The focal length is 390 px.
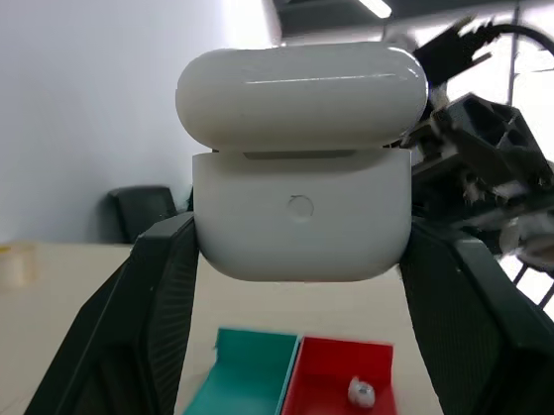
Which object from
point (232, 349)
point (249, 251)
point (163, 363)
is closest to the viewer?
point (163, 363)

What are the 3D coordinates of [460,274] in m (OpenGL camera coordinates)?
(0.032, -0.012, -0.069)

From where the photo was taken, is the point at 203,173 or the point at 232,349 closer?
the point at 203,173

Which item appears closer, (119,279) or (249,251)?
(119,279)

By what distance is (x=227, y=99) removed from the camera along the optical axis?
7.6 cm

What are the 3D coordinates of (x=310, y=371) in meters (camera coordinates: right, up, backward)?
(0.030, -0.149, -0.356)

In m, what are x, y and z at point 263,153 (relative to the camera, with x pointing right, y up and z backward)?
(-0.003, 0.012, -0.088)

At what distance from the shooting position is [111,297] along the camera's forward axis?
0.212ft

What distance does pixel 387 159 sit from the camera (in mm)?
87

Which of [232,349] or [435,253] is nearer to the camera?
[435,253]

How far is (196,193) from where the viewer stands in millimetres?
91

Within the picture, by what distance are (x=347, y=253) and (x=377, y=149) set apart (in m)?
0.024

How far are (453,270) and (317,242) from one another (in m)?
0.028

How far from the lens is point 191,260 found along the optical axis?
0.301 ft

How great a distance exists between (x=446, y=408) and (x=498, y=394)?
0.014 meters

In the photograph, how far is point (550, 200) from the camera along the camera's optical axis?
149mm

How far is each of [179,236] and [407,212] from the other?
0.166 feet

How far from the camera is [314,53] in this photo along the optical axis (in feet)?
0.251

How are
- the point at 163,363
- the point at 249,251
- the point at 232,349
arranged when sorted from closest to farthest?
the point at 163,363
the point at 249,251
the point at 232,349

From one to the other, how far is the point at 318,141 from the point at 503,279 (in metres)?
0.042

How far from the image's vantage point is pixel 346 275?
8.7 centimetres

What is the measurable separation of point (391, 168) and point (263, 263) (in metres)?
0.036

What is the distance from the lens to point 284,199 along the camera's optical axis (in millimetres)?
87
